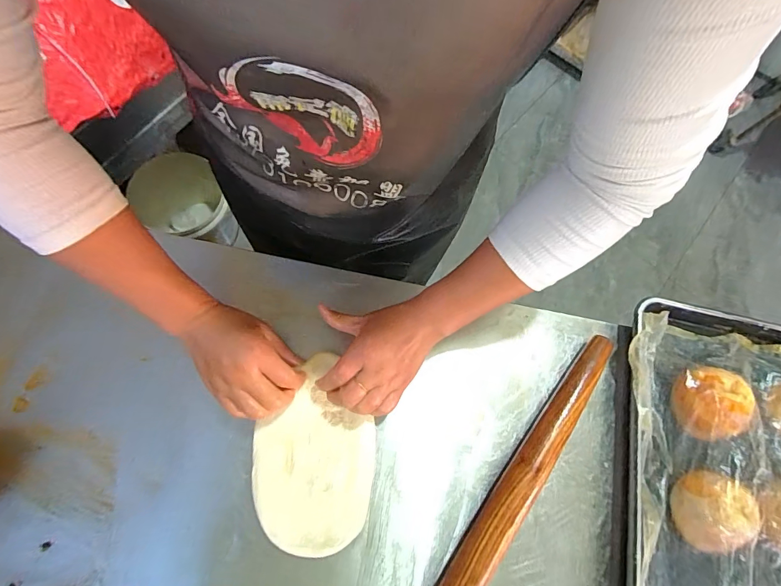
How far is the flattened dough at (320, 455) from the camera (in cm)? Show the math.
Opposite edges: (317, 353), (310, 558)
Physical span ~ 20.5 cm
Span in the image = sqrt((317 - 310)**2 + (558 - 353)**2) = 205 px
Focal length ~ 390 px
Depth = focal length * physical span / span in the image = 390 * 20.5 / 205 = 39.0 cm
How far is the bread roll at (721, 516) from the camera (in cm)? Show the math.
Opposite edges: (670, 510), (760, 510)
Physical span ~ 9.0 cm
Span in the image = 760 - 670 = 90 px
Depth = focal length * physical span / span in the image = 390 * 9.0 / 90 = 39.0 cm
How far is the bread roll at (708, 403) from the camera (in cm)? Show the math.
Opposite edges: (670, 403), (756, 403)
Physical span ~ 9.3 cm
Span in the image = 756 - 670 = 86 px
Depth = focal length * physical span / span in the image = 390 * 9.3 / 86 = 42.2 cm
